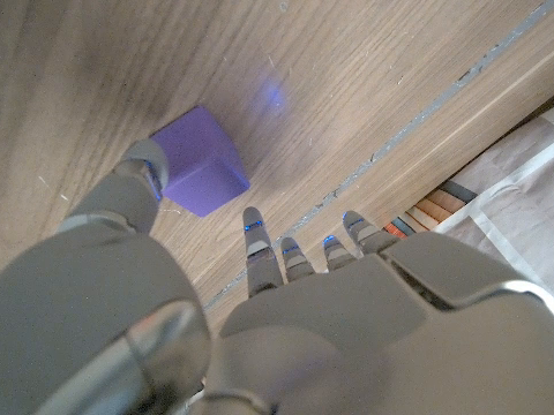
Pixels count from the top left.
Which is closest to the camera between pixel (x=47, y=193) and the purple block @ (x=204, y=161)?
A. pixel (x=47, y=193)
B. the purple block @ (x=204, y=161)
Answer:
B
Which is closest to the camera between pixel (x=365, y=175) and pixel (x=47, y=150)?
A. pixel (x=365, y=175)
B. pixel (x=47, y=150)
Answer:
B
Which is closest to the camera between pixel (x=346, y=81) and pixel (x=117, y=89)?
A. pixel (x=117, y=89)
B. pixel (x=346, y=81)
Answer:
A
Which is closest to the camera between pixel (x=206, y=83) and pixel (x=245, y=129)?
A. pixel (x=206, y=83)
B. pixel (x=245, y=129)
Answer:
A
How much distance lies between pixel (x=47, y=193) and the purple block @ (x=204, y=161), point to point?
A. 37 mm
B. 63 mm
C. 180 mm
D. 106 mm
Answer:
D
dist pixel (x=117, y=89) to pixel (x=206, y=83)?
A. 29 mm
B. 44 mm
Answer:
B
